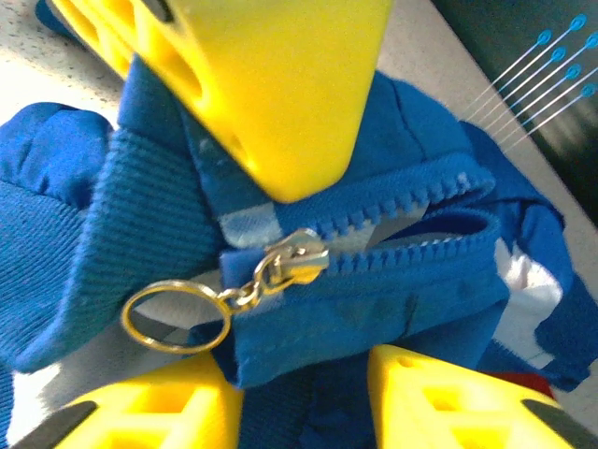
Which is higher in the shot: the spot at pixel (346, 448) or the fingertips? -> the fingertips
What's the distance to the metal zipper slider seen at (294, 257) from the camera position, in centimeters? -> about 6.8 cm
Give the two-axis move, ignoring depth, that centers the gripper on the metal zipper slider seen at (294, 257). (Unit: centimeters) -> left 0.2 cm, up 3.7 cm
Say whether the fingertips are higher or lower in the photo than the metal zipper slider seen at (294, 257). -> lower
